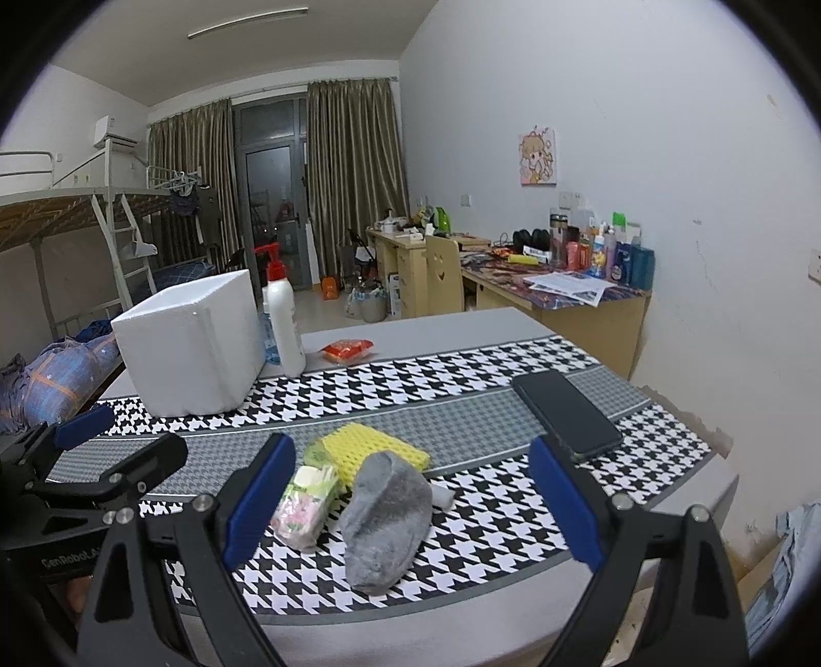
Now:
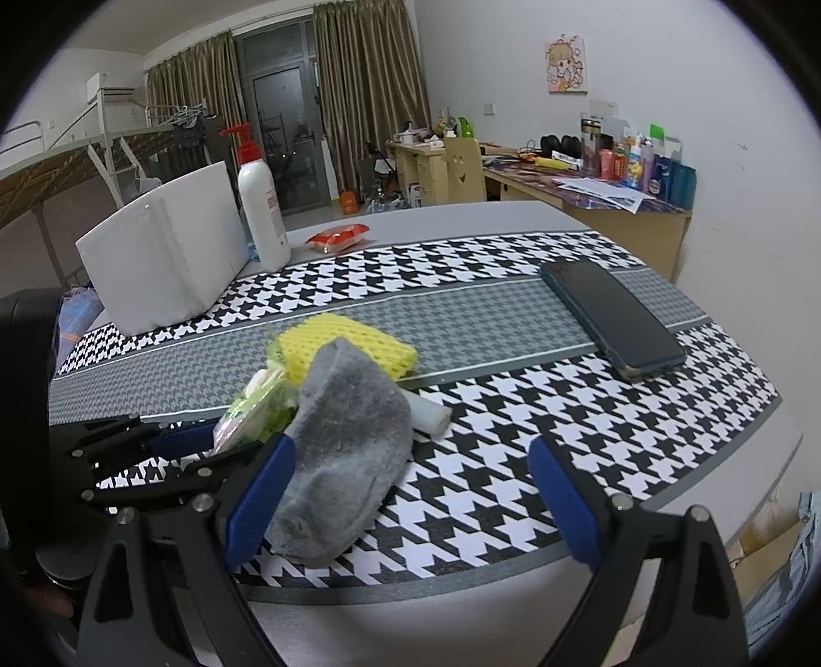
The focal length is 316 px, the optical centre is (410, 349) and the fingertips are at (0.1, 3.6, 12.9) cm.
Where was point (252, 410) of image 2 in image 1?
[323, 500]
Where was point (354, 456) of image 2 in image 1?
[399, 523]
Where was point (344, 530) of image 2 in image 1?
[397, 568]
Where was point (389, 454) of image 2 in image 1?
[420, 521]
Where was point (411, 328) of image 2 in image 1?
[418, 435]
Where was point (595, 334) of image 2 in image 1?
[552, 431]
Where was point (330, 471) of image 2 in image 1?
[386, 533]
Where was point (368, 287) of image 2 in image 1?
[379, 399]
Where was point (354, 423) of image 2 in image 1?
[401, 502]
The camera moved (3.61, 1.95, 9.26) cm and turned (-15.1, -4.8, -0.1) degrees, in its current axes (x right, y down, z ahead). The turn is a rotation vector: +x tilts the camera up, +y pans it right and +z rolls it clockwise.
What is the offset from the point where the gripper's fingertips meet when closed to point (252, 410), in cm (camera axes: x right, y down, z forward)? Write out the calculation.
Same point in image 1: (323, 500)
Lens distortion: large, but it has little effect on this depth
Without the rotation = (323, 500) rotated by (15.1, 4.8, 0.1) degrees = (357, 405)
Parallax in x = 357 − 252 = 105 px
Pixels from centre = 357 − 410 = -53 px
Depth = (focal length × move right − pixels from centre × move ahead) ÷ parallax = (316 × 3.61 − (-53) × 9.26) ÷ 105 = (1140.76 − (-490.78)) ÷ 105 = 1631.54 ÷ 105 = 15.5 cm
Right of the camera ≈ -8.7 cm
Down from the camera ≈ 3.3 cm
Offset = (right, down, depth) − fingertips = (-8.7, 3.3, 15.5) − (0.1, 3.6, 12.9) = (-8.8, -0.3, 2.6) cm
Would closing now pinch that exact spot? no
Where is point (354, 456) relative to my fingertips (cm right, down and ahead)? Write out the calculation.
Same point in image 1: (399, 523)
Lens distortion: large, but it has little effect on this depth
Without the rotation = (399, 523) rotated by (15.1, 4.8, 0.1) degrees = (425, 426)
Parallax in x = 425 − 354 = 71 px
Pixels from centre = 425 − 410 = 15 px
Depth = (focal length × move right − pixels from centre × move ahead) ÷ parallax = (316 × 3.61 − 15 × 9.26) ÷ 71 = (1140.76 − 138.9) ÷ 71 = 1001.86 ÷ 71 = 14.1 cm
Right of the camera ≈ -2.6 cm
Down from the camera ≈ 5.0 cm
Offset = (right, down, depth) − fingertips = (-2.6, 5.0, 14.1) − (0.1, 3.6, 12.9) = (-2.7, 1.4, 1.2) cm
Would closing now pinch that exact spot? maybe
